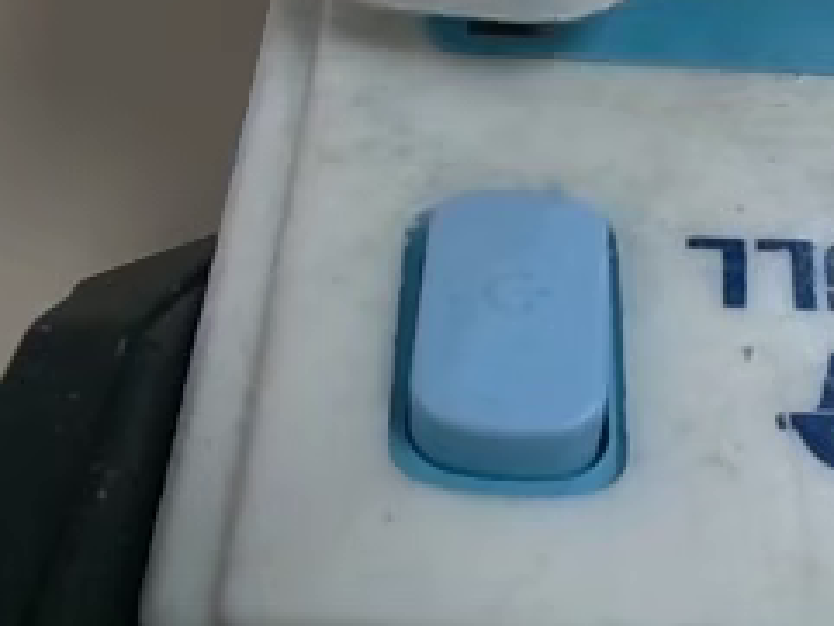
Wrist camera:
Determine whether the blue switch at (510,361) is narrower than 1 inch. (Y/N) Y
The blue switch at (510,361) — depth? Measure in inches. Roughly is fine. 3 inches
